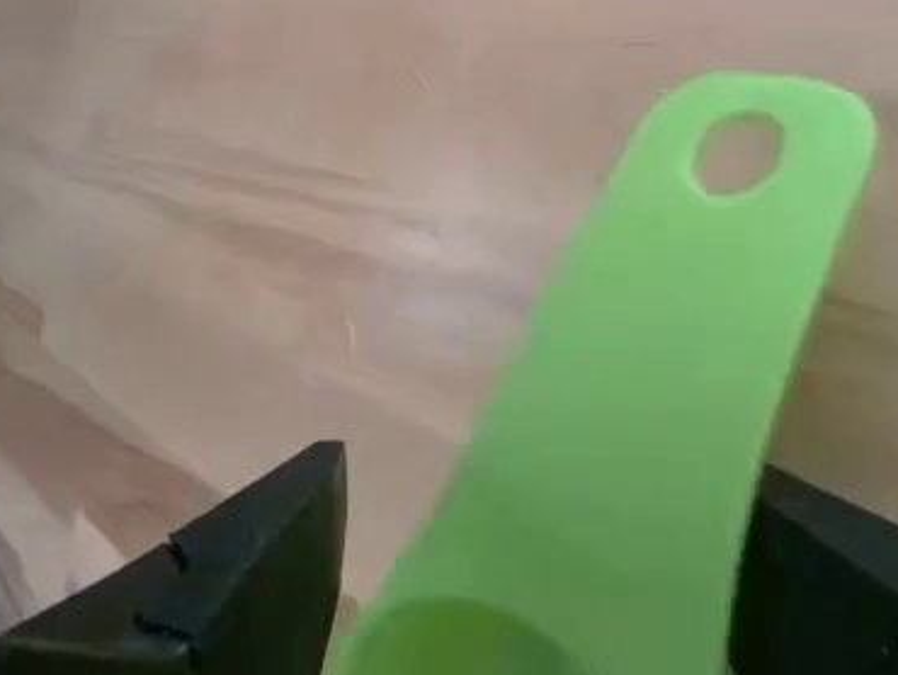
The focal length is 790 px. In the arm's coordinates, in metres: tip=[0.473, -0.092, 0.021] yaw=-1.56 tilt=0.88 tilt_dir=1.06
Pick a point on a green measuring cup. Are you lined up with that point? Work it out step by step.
Green measuring cup: pixel (593, 564)
Spot straight below the gripper: (625, 456)
Offset right in the picture ≈ 0.017 m (as if seen from straight overhead; perspective puts the point's pixel left of the landing spot)
Offset up in the picture ≈ -0.009 m
Picture right, in the arm's axes = (cos(yaw), sin(yaw)) = (cos(-1.56), sin(-1.56)) = (0.011, -1.000)
Picture up, in the arm's axes = (-sin(yaw), cos(yaw)) = (1.000, 0.011)
Move = offset right × picture right + offset up × picture up = 0.017 × (0.011, -1.000) + (-0.009) × (1.000, 0.011) = (-0.009, -0.017) m
Target = tip + move = (0.473, -0.092) + (-0.009, -0.017) = (0.464, -0.109) m
Distance to move = √((-0.009)² + (-0.017)²) = 0.019 m
Lined up (within 0.02 m)? 0.019 < 0.02, so yes
